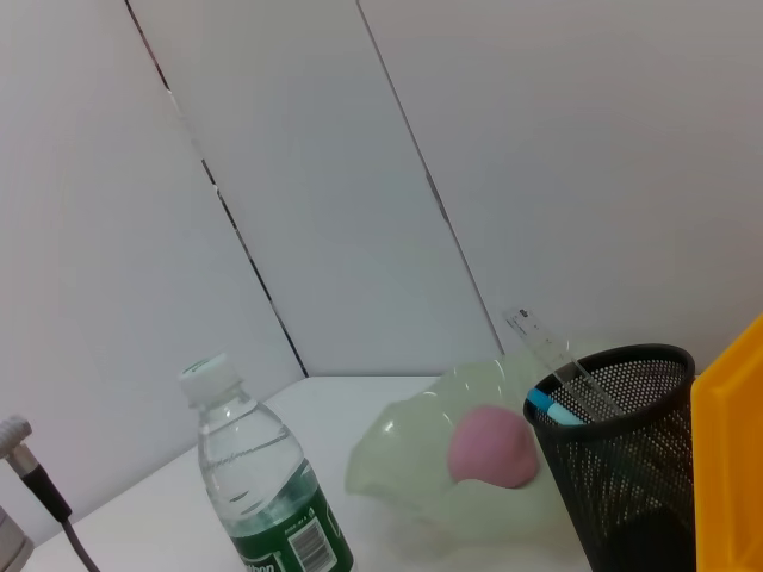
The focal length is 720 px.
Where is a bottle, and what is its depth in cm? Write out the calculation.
Pixel: (267, 490)
Opposite edges: (208, 498), (303, 452)
Apparent size = sqrt((303 - 208)^2 + (498 - 452)^2) = 106 px
True size: about 5.8 cm
Depth = focal length * true size / apparent size = 720 * 5.8 / 106 = 39.4 cm
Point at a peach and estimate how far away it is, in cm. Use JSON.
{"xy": [492, 447], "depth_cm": 48.9}
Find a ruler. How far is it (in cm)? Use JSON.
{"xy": [549, 346], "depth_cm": 38.0}
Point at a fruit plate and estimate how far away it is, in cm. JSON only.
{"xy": [394, 458], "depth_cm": 54.4}
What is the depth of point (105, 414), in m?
0.881
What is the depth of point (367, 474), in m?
0.506
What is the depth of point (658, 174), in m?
0.509
